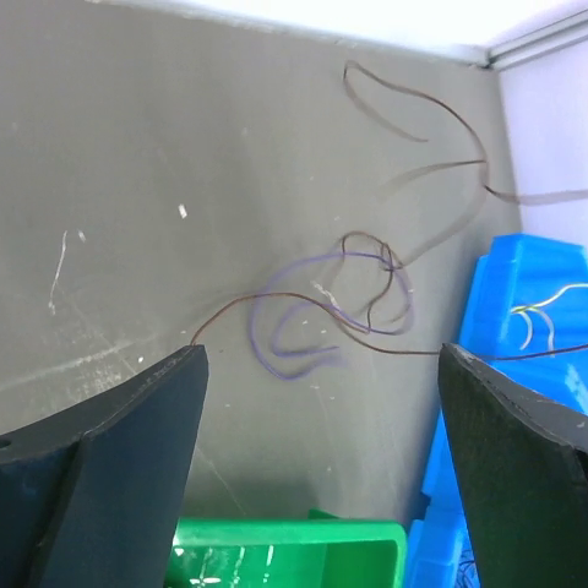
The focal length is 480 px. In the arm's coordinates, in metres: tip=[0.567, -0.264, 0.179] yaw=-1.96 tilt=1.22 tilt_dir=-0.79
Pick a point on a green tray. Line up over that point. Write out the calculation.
Green tray: at (308, 554)
Spot straight below the gripper: (115, 364)
Error right in the picture: about 0.152 m
Error up in the picture: about -0.132 m
Picture right, in the arm's axes = (cos(yaw), sin(yaw)) = (cos(-1.96), sin(-1.96)) = (-0.379, -0.925)
Picture up, in the arm's axes = (-sin(yaw), cos(yaw)) = (0.925, -0.379)
Move = error right * picture right + error up * picture up = 0.152 * (-0.379, -0.925) + (-0.132) * (0.925, -0.379) = (-0.180, -0.091) m
Goal = tip + move = (0.567, -0.264) + (-0.180, -0.091) = (0.387, -0.355) m
Distance to move = sqrt((-0.180)^2 + (-0.091)^2) = 0.202 m
Lined up before moving (within 0.02 m)? 0.202 >= 0.02, so no
